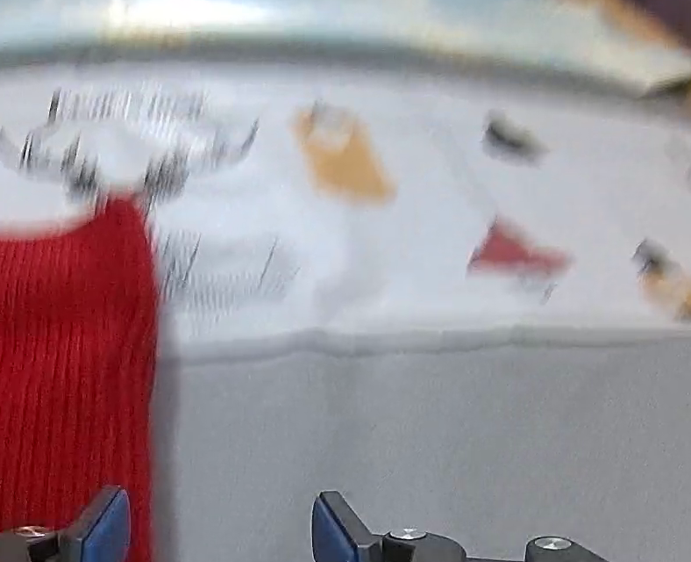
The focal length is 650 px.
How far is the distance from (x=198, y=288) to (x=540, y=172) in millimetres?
313

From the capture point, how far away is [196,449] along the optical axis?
0.883 ft

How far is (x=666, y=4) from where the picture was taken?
108.2cm

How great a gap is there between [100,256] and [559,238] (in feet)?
1.026

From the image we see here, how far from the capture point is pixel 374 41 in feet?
2.071

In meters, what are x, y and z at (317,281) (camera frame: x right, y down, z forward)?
(-0.015, 0.000, 0.366)

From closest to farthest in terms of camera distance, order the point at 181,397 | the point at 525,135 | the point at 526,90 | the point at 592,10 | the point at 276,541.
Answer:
the point at 276,541
the point at 181,397
the point at 525,135
the point at 526,90
the point at 592,10

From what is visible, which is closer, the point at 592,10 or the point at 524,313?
the point at 524,313

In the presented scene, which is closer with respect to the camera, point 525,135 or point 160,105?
point 160,105

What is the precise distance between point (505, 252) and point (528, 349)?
8.5 cm

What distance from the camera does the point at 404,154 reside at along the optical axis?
0.493 metres

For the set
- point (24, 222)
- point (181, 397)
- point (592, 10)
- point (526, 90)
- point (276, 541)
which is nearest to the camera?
point (276, 541)

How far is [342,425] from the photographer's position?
0.296m

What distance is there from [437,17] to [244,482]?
2.098ft

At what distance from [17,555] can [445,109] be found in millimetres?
544

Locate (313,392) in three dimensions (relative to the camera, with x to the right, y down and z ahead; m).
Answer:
(-0.015, 0.052, 0.307)

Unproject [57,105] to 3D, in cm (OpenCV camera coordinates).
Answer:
(-21.8, -14.2, 46.4)

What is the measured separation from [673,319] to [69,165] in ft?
1.390

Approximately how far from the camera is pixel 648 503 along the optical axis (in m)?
0.298

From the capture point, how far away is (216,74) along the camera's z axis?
54.0 cm

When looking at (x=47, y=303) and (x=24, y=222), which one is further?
(x=24, y=222)

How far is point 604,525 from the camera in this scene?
28.4 centimetres

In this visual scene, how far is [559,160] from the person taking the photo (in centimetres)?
54.6
